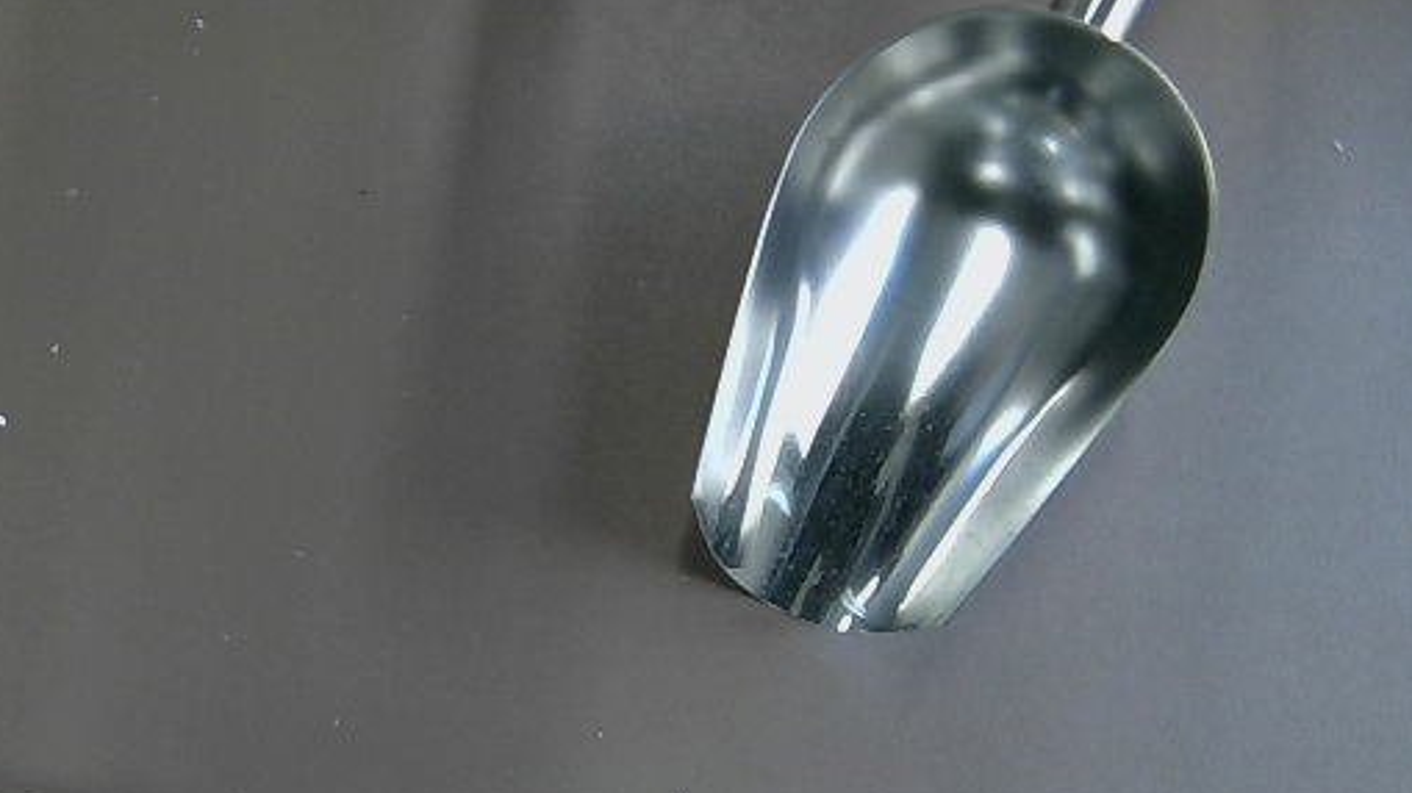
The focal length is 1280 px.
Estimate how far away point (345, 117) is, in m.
0.343
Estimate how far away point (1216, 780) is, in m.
0.319
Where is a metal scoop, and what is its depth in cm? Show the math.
Location: (980, 253)
Edge pixels: (811, 117), (1146, 359)
Size in pixels = √((1146 - 811)² + (359 - 117)²) = 413 px
True size ≈ 9.6 cm
Depth = focal length · true size / size in pixels = 1280 · 9.6 / 413 = 29.8 cm
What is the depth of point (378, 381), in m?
0.336
